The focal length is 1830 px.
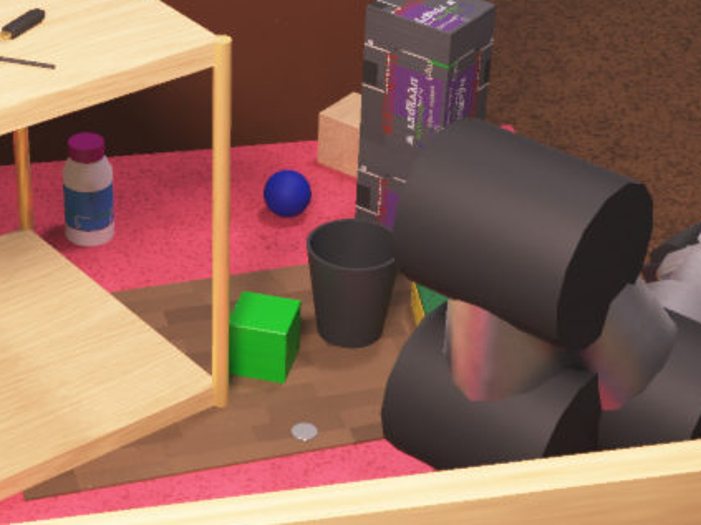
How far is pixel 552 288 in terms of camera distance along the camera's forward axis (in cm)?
98.1

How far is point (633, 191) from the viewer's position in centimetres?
100.8

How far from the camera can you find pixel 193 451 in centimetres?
134.9

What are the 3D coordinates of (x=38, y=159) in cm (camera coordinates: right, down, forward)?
(-32.6, -10.7, 192.0)

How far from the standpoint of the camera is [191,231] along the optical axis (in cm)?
161.0

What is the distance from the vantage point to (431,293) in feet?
4.845

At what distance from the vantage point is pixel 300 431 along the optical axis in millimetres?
1372

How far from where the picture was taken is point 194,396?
137.8 centimetres

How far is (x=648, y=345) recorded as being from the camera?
106.8 cm

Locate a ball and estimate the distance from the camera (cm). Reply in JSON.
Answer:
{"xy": [287, 192], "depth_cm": 160.7}

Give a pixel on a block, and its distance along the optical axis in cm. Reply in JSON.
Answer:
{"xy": [264, 337], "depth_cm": 140.3}

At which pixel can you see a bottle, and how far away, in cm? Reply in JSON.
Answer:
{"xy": [88, 191], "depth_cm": 155.2}

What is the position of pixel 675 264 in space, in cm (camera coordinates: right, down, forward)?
(22.3, 0.1, 125.9)
